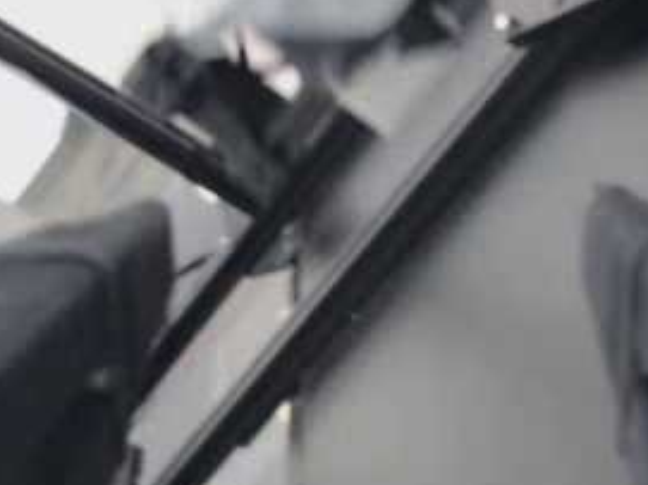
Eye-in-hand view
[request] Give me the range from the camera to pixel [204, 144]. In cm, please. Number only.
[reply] 97.2
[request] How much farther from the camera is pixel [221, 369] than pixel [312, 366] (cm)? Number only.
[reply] 13.6
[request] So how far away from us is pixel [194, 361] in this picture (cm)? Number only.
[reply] 100.4
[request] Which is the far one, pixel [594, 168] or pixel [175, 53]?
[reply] pixel [175, 53]
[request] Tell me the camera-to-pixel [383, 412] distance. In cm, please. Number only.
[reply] 68.9
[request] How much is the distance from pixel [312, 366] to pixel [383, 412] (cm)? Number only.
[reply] 12.3
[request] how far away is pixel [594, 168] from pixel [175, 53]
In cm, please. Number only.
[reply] 39.8
